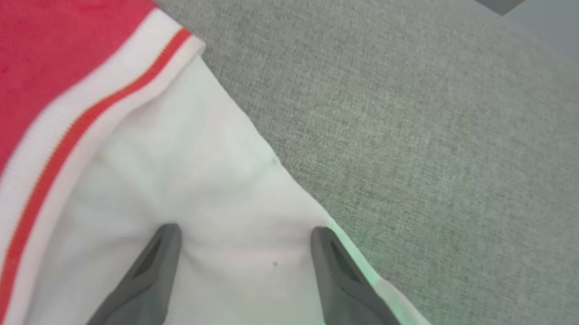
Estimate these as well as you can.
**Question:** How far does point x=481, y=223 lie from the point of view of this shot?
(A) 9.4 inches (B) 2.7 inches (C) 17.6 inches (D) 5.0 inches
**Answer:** D

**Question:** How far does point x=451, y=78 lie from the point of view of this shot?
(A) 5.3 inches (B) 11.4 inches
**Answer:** A

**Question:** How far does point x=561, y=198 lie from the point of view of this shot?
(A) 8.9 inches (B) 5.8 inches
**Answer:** B

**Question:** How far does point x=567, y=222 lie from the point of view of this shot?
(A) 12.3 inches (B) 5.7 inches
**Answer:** B

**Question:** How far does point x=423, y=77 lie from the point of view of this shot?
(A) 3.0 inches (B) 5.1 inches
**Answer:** B

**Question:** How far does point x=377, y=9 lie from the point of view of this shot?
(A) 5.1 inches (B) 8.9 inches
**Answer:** A

